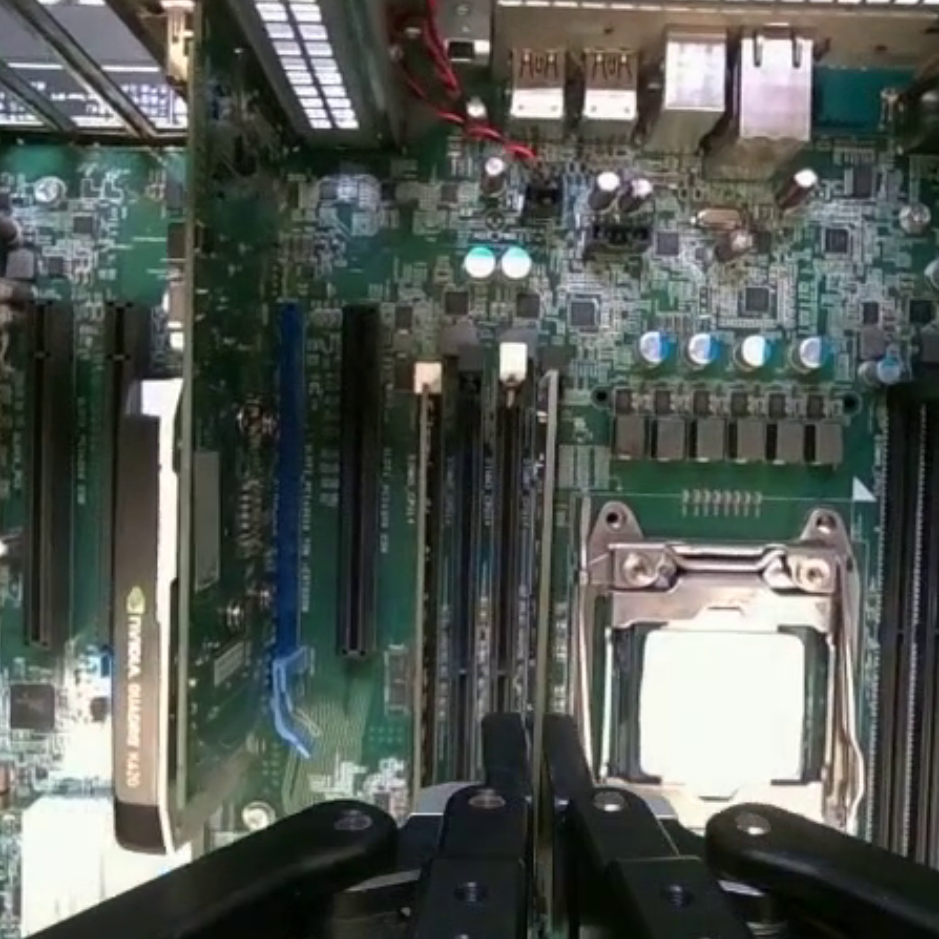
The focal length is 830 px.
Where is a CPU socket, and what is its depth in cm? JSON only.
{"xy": [717, 650], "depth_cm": 21.3}
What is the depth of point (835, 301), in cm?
21.8
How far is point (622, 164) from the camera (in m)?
0.216
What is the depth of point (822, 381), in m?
0.218
